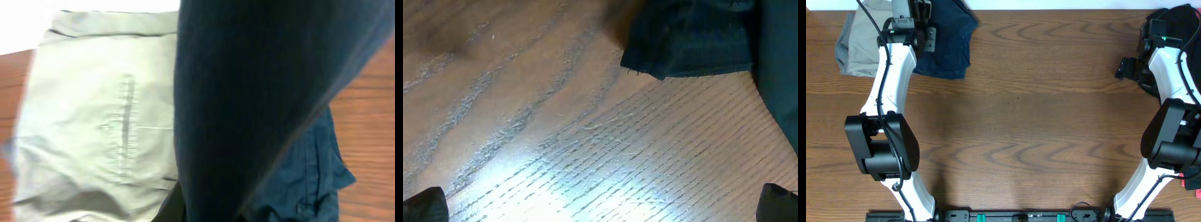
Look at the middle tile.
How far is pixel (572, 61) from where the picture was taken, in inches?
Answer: 6.3 in
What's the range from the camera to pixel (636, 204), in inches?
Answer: 7.3 in
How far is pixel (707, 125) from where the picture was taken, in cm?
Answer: 18.2 cm
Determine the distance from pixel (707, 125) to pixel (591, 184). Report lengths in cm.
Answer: 7.5 cm
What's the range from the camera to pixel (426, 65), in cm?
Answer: 14.7 cm
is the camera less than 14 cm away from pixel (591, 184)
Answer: No
